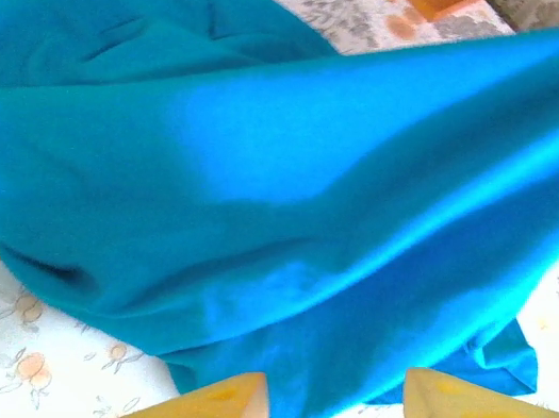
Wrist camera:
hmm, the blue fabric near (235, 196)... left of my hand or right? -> left
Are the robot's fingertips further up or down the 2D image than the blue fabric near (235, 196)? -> down
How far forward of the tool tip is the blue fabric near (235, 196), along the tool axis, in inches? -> roughly 5.1 inches
